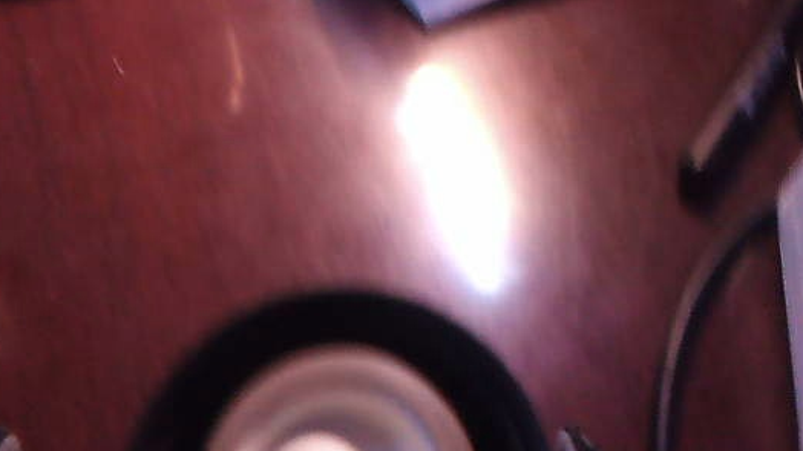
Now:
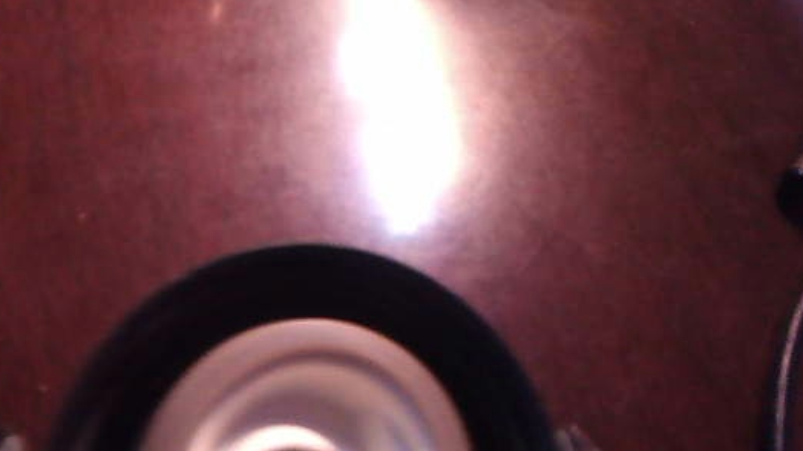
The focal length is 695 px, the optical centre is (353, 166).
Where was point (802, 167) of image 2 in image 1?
[695, 162]
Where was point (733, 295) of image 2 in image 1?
[635, 282]
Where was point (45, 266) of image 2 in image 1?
[30, 341]
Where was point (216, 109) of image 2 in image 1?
[170, 188]
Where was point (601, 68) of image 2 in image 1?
[511, 96]
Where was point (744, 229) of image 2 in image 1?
[646, 220]
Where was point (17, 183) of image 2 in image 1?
[7, 276]
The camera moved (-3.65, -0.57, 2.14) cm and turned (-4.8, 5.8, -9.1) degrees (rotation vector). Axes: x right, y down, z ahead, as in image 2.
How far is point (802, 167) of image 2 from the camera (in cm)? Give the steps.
Match in image 1: (695, 162)
Lens distortion: small
With the camera's turn undone = (695, 162) rotated by (4.8, -5.8, 9.1) degrees = (613, 152)
Shift in x = 613 - 802 = -189 px
Pixels from centre = 613 - 353 = 260 px
Depth = (focal length * move right - pixels from centre * move ahead) / shift = (695 * (-3.65) - 260 * 2.14) / (-189) = (-2536.75 - 556.4) / (-189) = -3093.15 / (-189) = 16.4 cm
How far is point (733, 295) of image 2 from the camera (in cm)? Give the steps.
Match in image 1: (635, 282)
Lens distortion: small
With the camera's turn undone = (635, 282) rotated by (4.8, -5.8, 9.1) degrees = (537, 256)
Shift in x = 537 - 733 = -196 px
Pixels from centre = 537 - 353 = 184 px
Depth = (focal length * move right - pixels from centre * move ahead) / shift = (695 * (-3.65) - 184 * 2.14) / (-196) = (-2536.75 - 393.76) / (-196) = -2930.51 / (-196) = 15.0 cm
